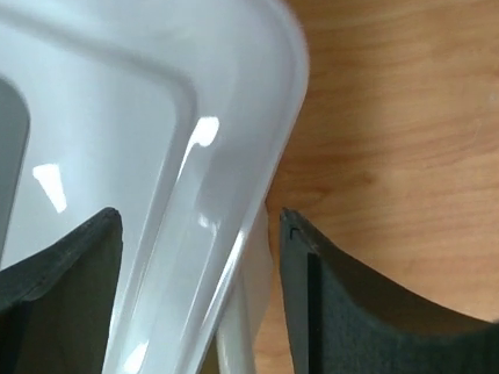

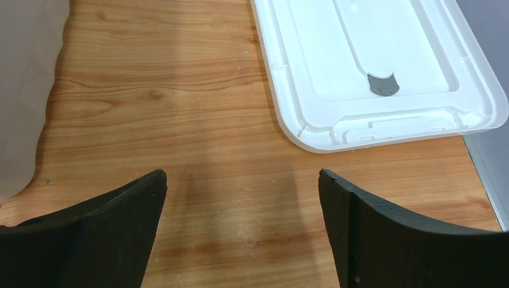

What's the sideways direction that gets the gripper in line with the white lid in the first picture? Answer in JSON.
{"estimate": "left"}

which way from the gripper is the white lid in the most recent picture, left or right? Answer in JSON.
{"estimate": "right"}

